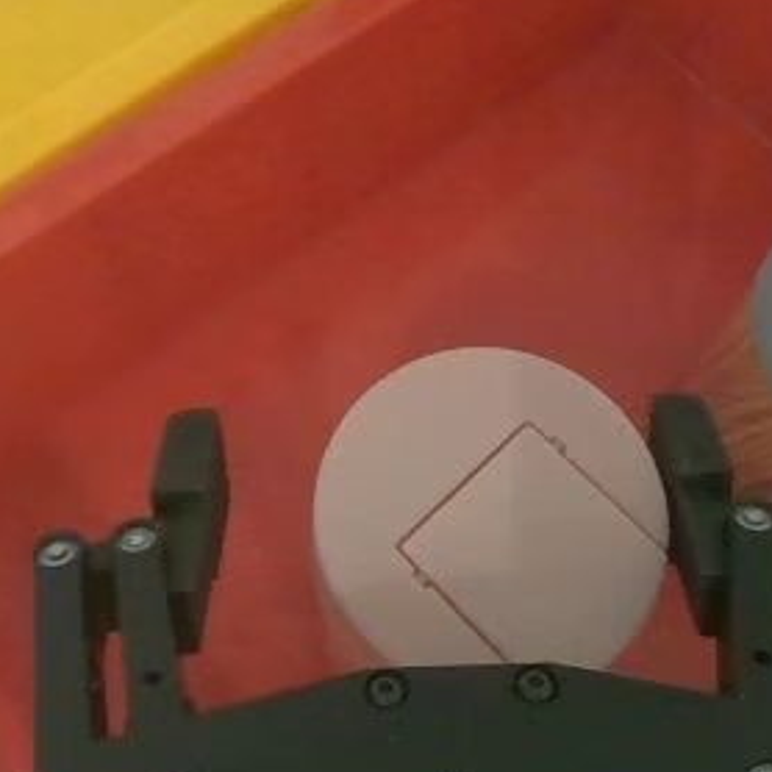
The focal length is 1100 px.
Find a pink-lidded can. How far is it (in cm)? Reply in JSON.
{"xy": [487, 529], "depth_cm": 14.9}
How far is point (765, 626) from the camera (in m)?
0.136
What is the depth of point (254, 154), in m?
0.214
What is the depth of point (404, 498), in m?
0.151
